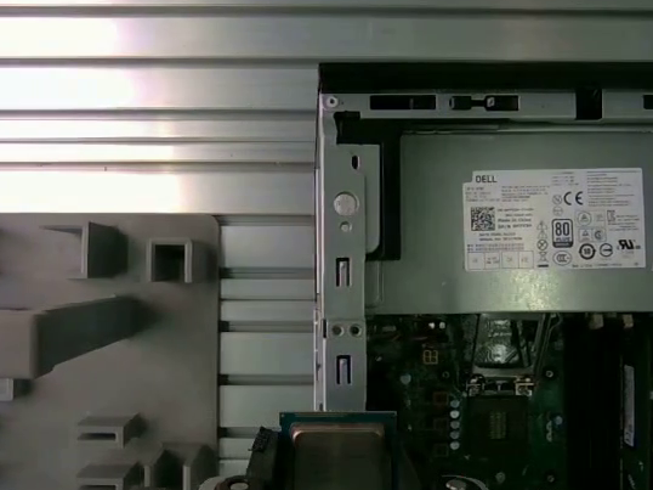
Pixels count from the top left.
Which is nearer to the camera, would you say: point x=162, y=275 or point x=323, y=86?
Point x=323, y=86.
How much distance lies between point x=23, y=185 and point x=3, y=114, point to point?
0.057 m.
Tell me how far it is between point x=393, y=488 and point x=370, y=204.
0.101 m.
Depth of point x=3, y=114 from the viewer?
0.359 m.
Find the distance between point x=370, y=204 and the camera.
0.191 m.
